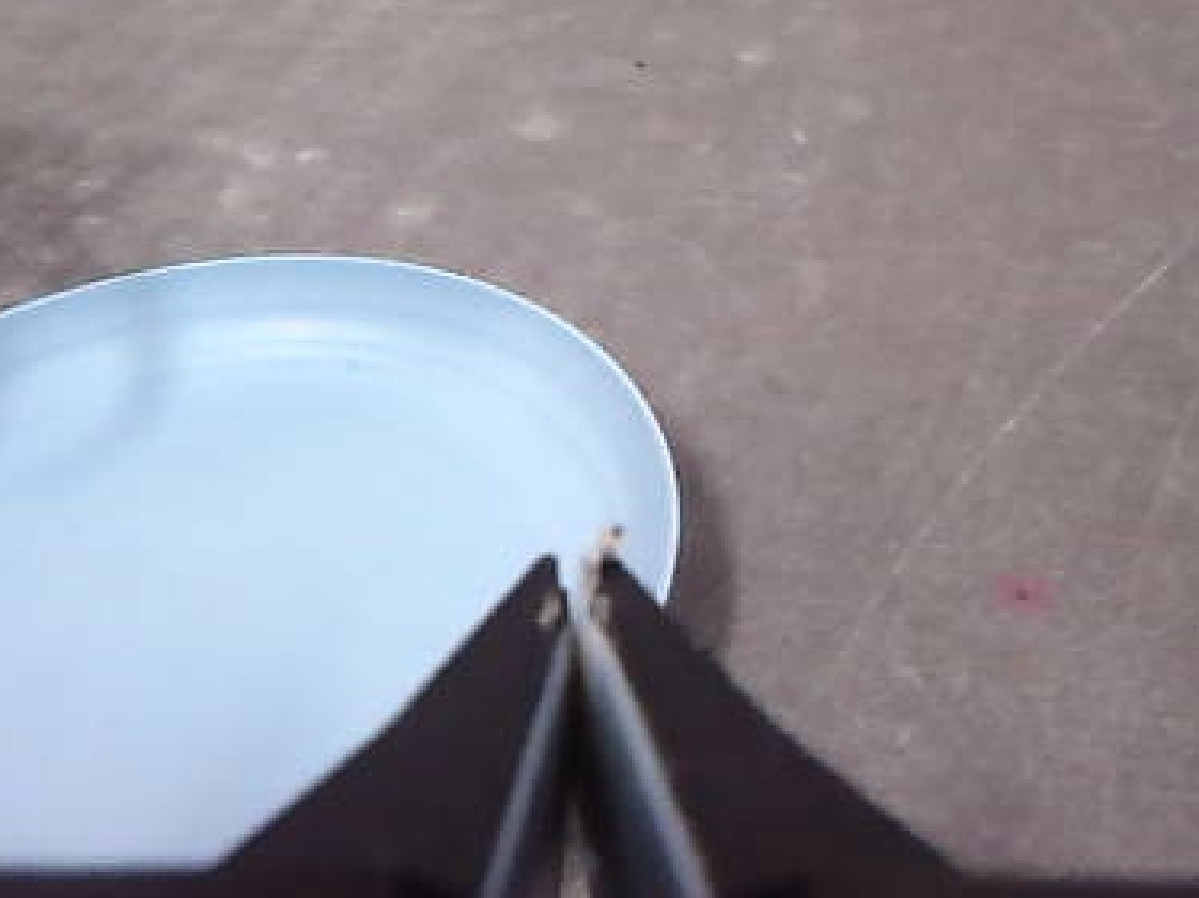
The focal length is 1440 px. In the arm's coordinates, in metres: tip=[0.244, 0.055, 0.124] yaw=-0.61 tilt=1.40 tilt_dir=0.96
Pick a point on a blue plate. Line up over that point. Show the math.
Blue plate: pixel (104, 572)
Going straight down, the gripper lands: below the image
Offset right in the image ≈ -0.103 m
Offset up in the image ≈ 0.135 m
Image right, in the arm's axes = (cos(yaw), sin(yaw)) = (cos(-0.61), sin(-0.61)) = (0.820, -0.573)
Image up, in the arm's axes = (-sin(yaw), cos(yaw)) = (0.573, 0.820)
Move = offset right × image right + offset up × image up = -0.103 × (0.820, -0.573) + 0.135 × (0.573, 0.820) = (-0.007, 0.170) m
Goal = tip + move = (0.244, 0.055) + (-0.007, 0.170) = (0.237, 0.225) m
Distance to move = √((-0.007)² + 0.170²) = 0.170 m
Already lined up (within 0.02 m)? 0.170 ≥ 0.02, so no
